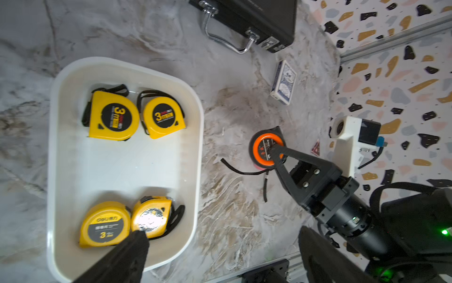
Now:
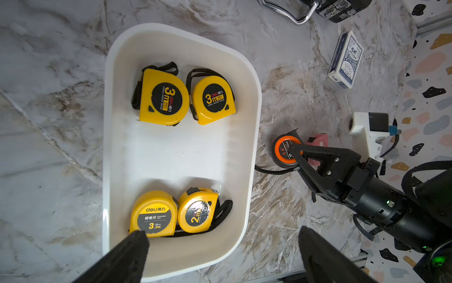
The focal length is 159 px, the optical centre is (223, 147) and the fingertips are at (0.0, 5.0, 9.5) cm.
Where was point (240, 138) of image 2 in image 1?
[190, 150]
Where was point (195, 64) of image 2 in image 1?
[145, 86]
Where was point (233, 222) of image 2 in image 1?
[184, 225]
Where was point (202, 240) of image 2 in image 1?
[156, 245]
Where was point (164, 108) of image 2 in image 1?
[114, 126]
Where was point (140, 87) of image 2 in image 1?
[90, 107]
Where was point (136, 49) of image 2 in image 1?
[83, 76]
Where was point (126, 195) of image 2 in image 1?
[76, 208]
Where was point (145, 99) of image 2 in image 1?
[95, 118]
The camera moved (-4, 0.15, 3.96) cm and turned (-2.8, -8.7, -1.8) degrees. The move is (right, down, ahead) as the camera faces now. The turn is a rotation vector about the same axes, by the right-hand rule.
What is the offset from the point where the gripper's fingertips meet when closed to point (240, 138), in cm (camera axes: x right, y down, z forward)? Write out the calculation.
Same point in image 1: (190, 150)
Lens distortion: small
Without the rotation = (190, 150) rotated by (2.8, 8.7, 1.8) degrees = (215, 142)
Parallax in x = 215 - 240 = -25 px
Pixels from centre = 215 - 223 = -8 px
Depth = (focal length * move right - pixels from centre * move ahead) / parallax = (159 * (-4) - (-8) * 3.96) / (-25) = (-636 - (-31.68)) / (-25) = -604.32 / (-25) = 24.2 cm
Right of the camera ≈ 2.6 cm
Down from the camera ≈ -1.2 cm
Offset = (right, down, depth) - fingertips = (2.6, -1.2, 24.2) - (0.0, 5.0, 9.5) = (2.6, -6.2, 14.7) cm
If I closed now, would that point be between the fingertips? no
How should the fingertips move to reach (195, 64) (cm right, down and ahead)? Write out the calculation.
Same point in image 1: (145, 86)
Lens distortion: small
Without the rotation = (145, 86) rotated by (2.8, 8.7, 1.8) degrees = (174, 79)
Parallax in x = 174 - 195 = -21 px
Pixels from centre = 174 - 223 = -49 px
Depth = (focal length * move right - pixels from centre * move ahead) / parallax = (159 * (-4) - (-49) * 3.96) / (-21) = (-636 - (-194.04)) / (-21) = -441.96 / (-21) = 21.0 cm
Right of the camera ≈ -3.7 cm
Down from the camera ≈ -10.3 cm
Offset = (right, down, depth) - fingertips = (-3.7, -10.3, 21.0) - (0.0, 5.0, 9.5) = (-3.7, -15.3, 11.5) cm
If I closed now, would that point be between the fingertips? no
